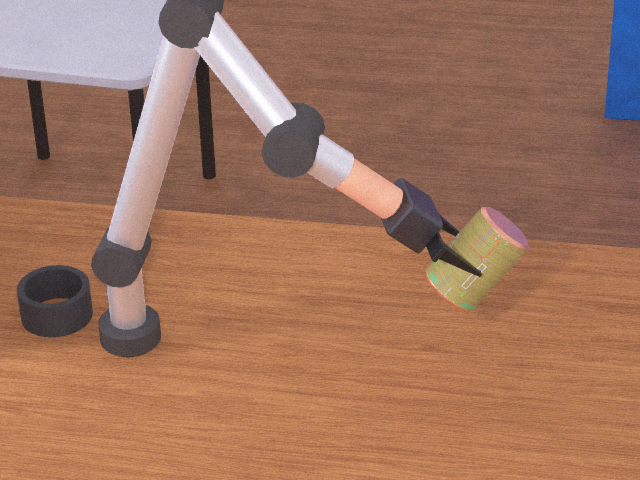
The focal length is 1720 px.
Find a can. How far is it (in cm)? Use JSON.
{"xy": [482, 251], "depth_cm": 201.9}
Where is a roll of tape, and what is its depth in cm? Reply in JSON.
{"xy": [54, 313], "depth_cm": 222.1}
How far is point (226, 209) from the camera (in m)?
3.60
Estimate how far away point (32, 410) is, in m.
2.12
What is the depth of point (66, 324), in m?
2.24
